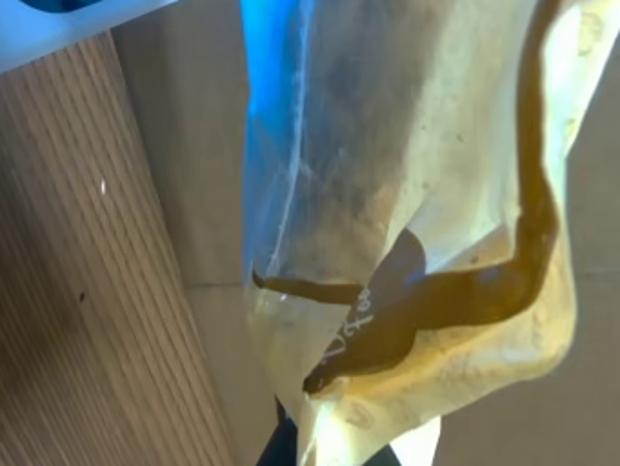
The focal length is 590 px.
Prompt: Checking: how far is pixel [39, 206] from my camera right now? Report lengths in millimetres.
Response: About 224 mm

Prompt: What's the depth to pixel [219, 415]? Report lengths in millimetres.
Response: About 344 mm

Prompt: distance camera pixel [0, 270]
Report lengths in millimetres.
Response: About 205 mm

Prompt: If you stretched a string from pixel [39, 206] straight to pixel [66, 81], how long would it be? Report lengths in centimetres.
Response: About 5.4 cm

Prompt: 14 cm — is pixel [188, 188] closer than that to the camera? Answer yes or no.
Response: No

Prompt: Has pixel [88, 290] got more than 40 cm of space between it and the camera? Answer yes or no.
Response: No

